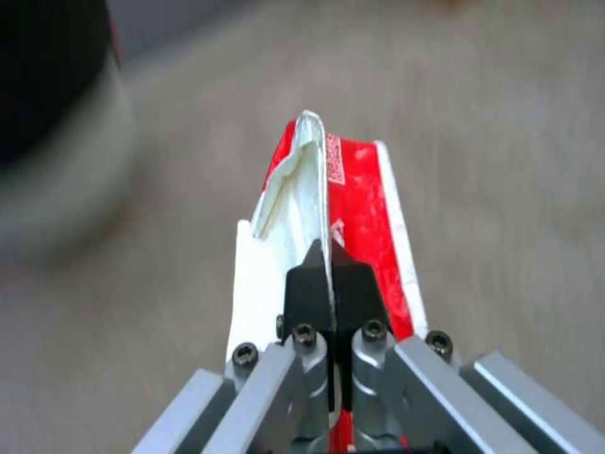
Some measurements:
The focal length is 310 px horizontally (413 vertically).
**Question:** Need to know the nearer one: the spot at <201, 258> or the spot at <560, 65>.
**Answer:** spot at <201, 258>

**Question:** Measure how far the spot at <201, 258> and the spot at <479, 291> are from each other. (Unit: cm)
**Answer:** 31.7

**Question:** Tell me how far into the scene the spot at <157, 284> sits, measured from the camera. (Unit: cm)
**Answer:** 35.6

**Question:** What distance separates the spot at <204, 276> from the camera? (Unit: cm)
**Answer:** 36.0

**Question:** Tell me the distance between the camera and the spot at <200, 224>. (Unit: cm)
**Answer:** 40.5

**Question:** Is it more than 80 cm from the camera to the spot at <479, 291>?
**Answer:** no

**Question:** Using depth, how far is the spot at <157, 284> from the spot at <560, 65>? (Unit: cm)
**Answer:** 74.8

